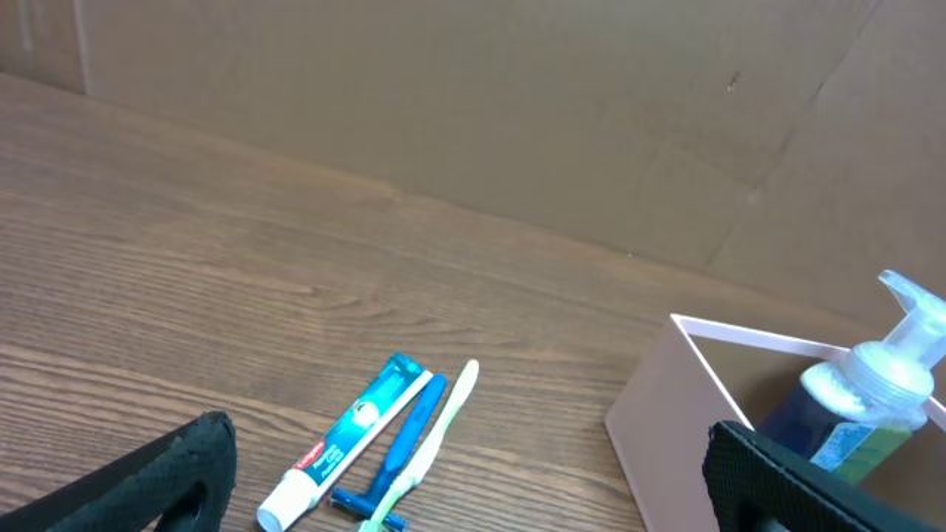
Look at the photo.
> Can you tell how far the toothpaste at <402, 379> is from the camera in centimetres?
31.7 cm
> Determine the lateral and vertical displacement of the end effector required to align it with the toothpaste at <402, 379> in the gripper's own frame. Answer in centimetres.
left by 4.7 cm, down by 13.3 cm
